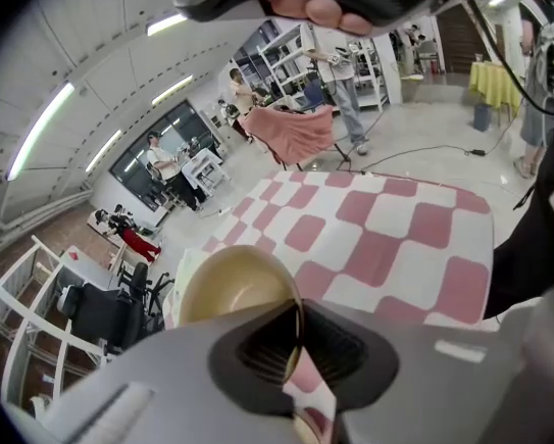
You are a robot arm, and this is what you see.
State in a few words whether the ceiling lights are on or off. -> Switched on
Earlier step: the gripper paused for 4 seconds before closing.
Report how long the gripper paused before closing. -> The gripper paused for 4 seconds before closing.
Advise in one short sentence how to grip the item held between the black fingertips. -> Pinch its rim gently but firmly and keep it steady so it doesn't slip.
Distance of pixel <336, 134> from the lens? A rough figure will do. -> 1928 millimeters
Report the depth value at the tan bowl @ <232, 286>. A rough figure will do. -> 143 millimeters
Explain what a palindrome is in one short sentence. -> A palindrome is a word or phrase that reads the same forwards and backwards.
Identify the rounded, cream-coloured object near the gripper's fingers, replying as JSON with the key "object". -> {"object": "bowl"}
